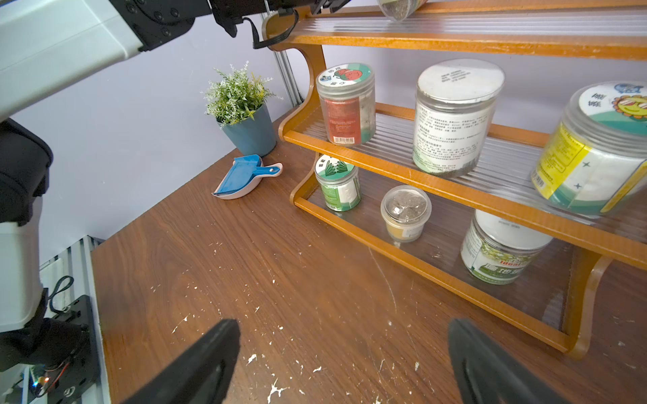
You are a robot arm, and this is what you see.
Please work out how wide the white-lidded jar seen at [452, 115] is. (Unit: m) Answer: I'd put it at 0.080 m.
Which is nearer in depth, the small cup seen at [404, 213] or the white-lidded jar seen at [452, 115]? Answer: The white-lidded jar is nearer the lens.
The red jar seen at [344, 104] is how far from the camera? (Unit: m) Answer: I'd estimate 0.315 m.
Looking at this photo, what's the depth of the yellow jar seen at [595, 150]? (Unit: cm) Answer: I'd estimate 18.2 cm.
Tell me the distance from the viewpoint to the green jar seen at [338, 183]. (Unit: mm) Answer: Roughly 417 mm.
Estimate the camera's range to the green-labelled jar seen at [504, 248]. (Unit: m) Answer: About 0.270 m from the camera.
